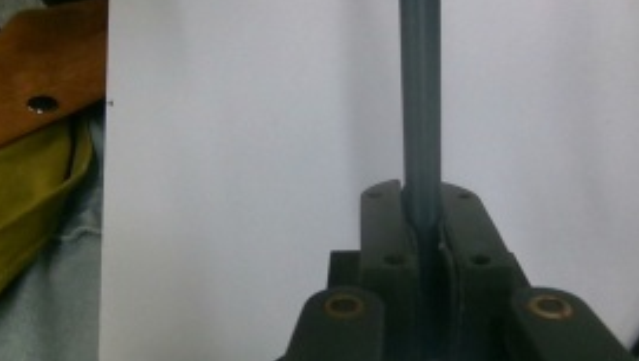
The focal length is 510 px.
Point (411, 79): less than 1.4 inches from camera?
no

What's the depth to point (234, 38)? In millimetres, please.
207 millimetres

